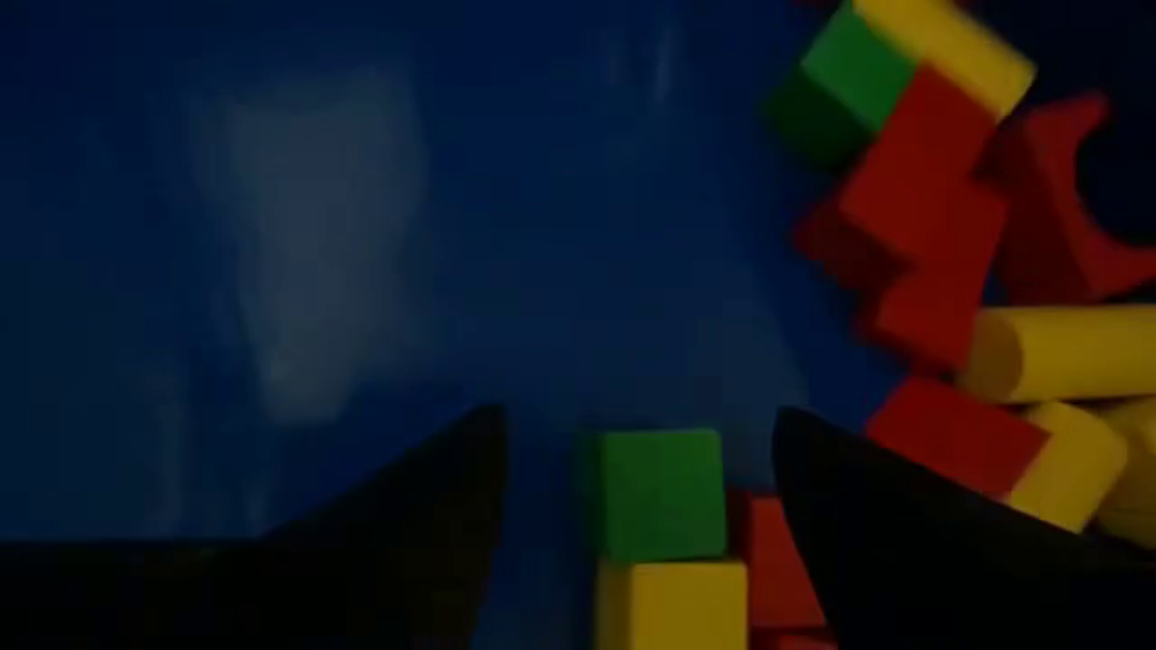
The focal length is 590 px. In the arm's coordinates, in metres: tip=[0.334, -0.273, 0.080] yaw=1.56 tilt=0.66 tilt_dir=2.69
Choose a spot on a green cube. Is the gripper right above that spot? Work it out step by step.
Green cube: at (661, 492)
Spot straight below the gripper: (599, 432)
Gap right in the image: about 0.012 m
Gap up in the image: about -0.013 m
Image right, in the arm's axes = (cos(yaw), sin(yaw)) = (cos(1.56), sin(1.56)) = (0.011, 1.000)
Image up, in the arm's axes = (-sin(yaw), cos(yaw)) = (-1.000, 0.011)
Move = gap right * image right + gap up * image up = 0.012 * (0.011, 1.000) + (-0.013) * (-1.000, 0.011) = (0.013, 0.012) m
Goal = tip + move = (0.334, -0.273) + (0.013, 0.012) = (0.347, -0.261) m
Distance to move = sqrt(0.013^2 + 0.012^2) = 0.018 m
Lined up (within 0.02 m)? 0.018 < 0.02, so yes
